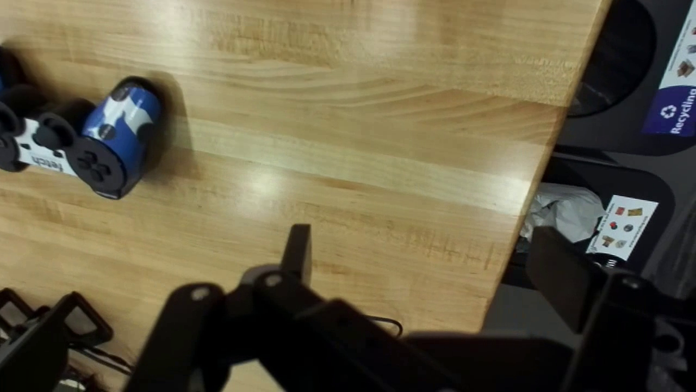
1. Less than 40 inches between the lens and pixel <100, 316>?
(A) Yes
(B) No
(A)
2. Less than 14 inches between the lens and pixel <68, 124>?
(A) No
(B) Yes
(B)
3. Less than 4 inches between the lens and pixel <321, 17>?
(A) No
(B) Yes
(A)
